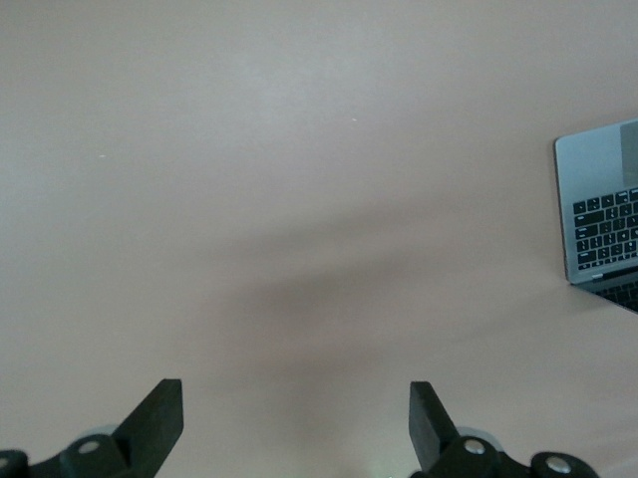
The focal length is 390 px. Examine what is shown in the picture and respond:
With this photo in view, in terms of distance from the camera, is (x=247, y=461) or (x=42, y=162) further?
(x=247, y=461)

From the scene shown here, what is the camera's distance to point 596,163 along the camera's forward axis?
50.7cm

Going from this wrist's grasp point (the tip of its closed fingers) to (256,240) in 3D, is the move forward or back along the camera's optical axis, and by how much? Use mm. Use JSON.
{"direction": "forward", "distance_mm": 365}

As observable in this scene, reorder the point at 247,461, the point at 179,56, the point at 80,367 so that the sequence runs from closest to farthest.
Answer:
the point at 179,56 → the point at 80,367 → the point at 247,461

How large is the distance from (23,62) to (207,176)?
25.7 centimetres

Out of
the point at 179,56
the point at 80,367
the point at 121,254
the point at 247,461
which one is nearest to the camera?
the point at 179,56

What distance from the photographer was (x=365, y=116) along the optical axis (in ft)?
1.62

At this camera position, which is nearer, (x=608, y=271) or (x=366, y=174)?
(x=366, y=174)

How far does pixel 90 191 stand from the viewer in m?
0.51

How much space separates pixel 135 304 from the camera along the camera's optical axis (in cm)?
54.8

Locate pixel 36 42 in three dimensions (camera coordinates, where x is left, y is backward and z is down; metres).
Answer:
(0.346, -0.465, -0.244)

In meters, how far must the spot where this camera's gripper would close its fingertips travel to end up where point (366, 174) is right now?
0.39

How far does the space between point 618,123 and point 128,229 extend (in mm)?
662

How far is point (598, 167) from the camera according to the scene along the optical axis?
50.8cm

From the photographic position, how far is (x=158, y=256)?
1.745ft

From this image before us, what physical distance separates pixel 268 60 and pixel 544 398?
2.090ft

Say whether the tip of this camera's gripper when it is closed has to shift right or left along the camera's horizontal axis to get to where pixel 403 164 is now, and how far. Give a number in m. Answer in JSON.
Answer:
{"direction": "right", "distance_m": 0.117}

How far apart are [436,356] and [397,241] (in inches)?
7.43

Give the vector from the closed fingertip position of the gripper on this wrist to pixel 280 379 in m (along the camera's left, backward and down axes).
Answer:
(0.052, -0.417, 0.144)

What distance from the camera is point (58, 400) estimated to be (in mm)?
583

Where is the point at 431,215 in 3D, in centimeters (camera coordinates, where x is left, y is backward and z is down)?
(-14.8, -52.5, -3.8)

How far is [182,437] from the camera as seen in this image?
60.3 centimetres

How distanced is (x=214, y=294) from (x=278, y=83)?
0.30m

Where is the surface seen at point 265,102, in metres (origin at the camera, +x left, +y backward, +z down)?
(0.071, -0.487, -0.179)

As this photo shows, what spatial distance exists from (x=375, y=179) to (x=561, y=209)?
259 millimetres

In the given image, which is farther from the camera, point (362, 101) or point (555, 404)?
point (555, 404)

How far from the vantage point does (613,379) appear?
0.59 metres
